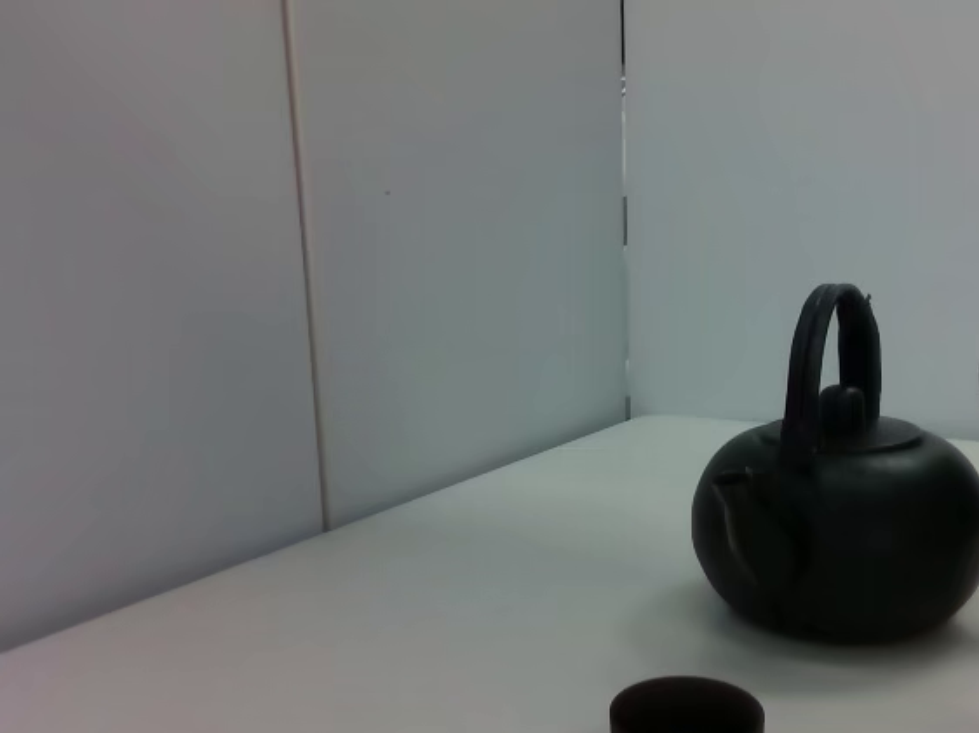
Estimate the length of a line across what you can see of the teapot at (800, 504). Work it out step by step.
Real span ~ 11.7 cm
Endpoints: (702, 567), (920, 429)
Apparent span = sqrt((920 - 702)**2 + (567 - 429)**2) = 258 px
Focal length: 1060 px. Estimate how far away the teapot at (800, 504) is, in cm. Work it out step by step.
Depth = focal length * real span / apparent span = 1060 * 11.7 / 258 = 48.1 cm
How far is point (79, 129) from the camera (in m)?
0.522
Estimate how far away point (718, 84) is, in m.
0.911
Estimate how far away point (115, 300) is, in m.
0.545
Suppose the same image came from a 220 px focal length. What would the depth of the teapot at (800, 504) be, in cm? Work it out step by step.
Depth = focal length * real span / apparent span = 220 * 11.7 / 258 = 10.0 cm
